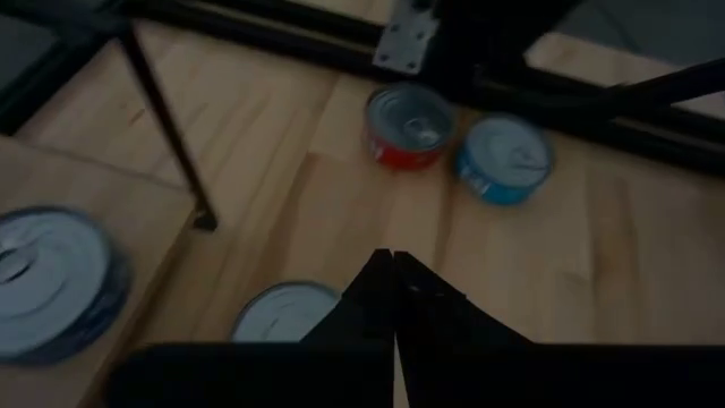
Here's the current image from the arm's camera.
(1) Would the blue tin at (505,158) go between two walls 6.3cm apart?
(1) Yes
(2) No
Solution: 2
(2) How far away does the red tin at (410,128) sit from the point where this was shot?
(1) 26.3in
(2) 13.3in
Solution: 2
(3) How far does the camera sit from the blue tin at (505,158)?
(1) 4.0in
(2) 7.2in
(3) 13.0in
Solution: 3
